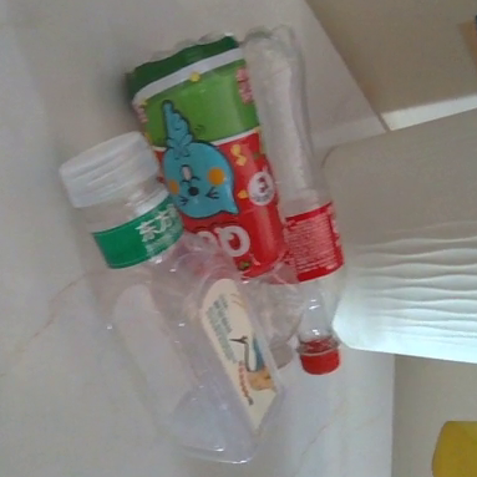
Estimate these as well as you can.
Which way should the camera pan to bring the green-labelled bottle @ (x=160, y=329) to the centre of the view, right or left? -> Left
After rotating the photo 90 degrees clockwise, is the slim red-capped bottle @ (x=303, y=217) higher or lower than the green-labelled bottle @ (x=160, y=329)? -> Lower
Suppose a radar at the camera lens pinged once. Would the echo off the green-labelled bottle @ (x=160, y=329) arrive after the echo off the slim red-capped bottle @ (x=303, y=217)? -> No
